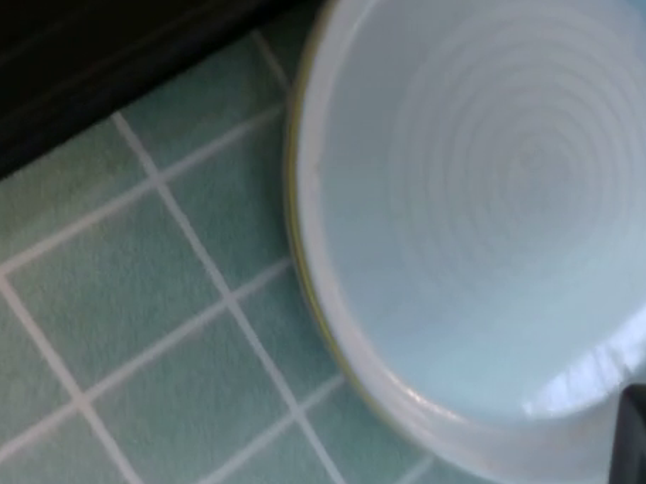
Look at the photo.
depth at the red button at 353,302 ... No red button visible.
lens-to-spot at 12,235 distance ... 235 millimeters.
